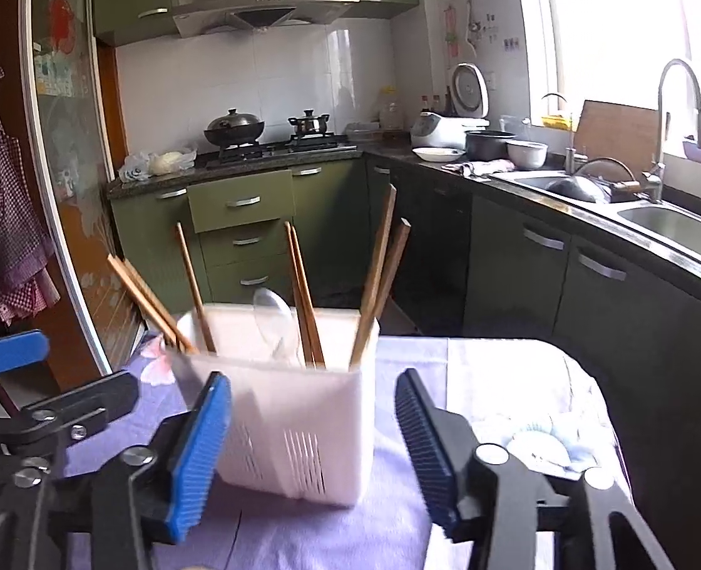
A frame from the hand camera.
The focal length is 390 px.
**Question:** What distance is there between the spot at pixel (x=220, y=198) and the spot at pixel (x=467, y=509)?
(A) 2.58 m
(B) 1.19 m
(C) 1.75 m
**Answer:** C

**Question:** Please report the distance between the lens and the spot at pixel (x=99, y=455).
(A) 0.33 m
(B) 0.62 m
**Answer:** A

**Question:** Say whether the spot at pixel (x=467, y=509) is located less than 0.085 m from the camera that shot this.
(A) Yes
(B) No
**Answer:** A

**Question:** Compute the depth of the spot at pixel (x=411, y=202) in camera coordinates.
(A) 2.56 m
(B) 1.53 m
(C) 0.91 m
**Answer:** B

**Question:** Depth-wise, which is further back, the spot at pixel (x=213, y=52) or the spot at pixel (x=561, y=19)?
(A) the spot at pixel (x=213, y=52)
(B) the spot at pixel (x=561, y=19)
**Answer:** A

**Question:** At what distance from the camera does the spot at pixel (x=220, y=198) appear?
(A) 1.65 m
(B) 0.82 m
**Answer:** A

